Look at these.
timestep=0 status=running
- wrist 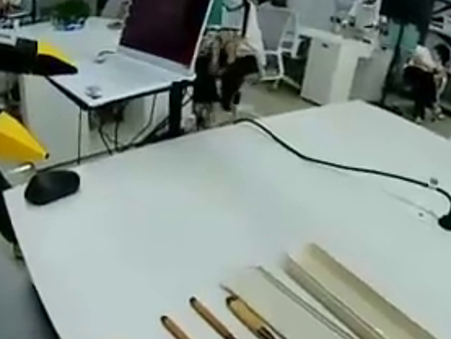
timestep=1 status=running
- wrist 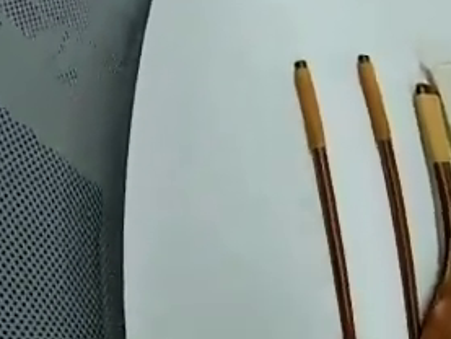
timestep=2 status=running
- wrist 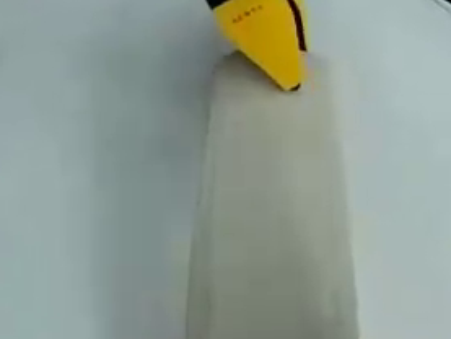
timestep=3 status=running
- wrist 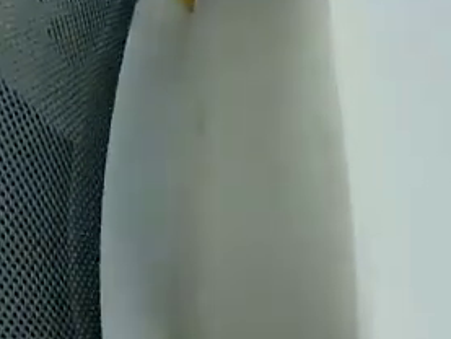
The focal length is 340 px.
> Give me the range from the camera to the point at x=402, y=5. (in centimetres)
approx. 16.3 cm
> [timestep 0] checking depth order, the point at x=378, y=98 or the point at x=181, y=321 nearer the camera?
the point at x=181, y=321
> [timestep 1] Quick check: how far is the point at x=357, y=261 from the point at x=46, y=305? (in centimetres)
approx. 16.4 cm
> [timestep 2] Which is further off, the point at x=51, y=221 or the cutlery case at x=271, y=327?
the point at x=51, y=221
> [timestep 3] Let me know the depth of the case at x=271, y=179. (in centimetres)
approx. 10.4 cm
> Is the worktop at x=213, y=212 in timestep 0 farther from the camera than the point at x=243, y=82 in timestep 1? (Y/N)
Y
